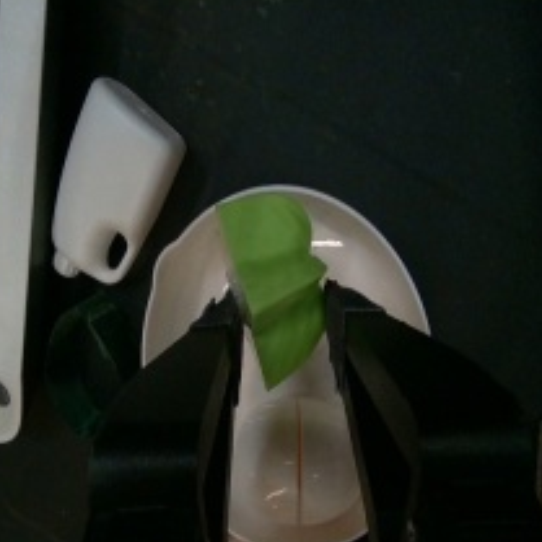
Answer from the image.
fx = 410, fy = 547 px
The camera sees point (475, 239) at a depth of 6.7 in.
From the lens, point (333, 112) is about 6.8 in away.
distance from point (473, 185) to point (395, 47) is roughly 2.1 in
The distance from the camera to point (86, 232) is 6.7 in.
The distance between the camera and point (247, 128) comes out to 7.0 in.
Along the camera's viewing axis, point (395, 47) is 6.5 in out.
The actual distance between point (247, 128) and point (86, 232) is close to 3.0 in.
